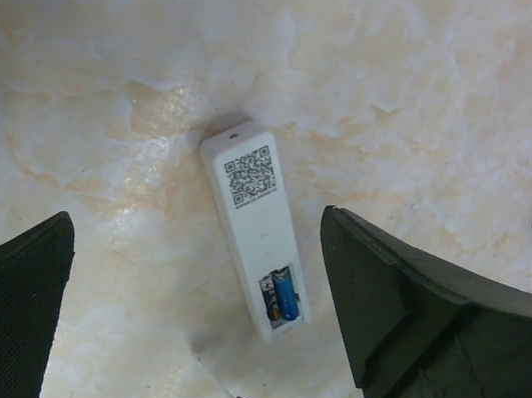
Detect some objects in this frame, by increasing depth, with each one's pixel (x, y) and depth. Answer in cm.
white remote control: [241, 165], 21.6 cm
blue battery: [283, 282], 26.5 cm

